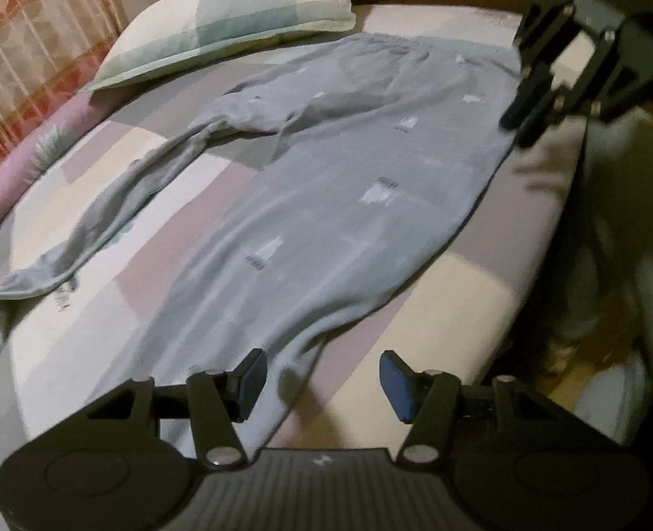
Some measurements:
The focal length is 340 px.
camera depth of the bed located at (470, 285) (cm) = 19.2
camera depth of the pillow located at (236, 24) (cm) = 55.8
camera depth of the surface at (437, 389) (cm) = 8.8
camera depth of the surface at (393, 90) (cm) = 34.6
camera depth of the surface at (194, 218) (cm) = 29.3
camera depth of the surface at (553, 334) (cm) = 44.4
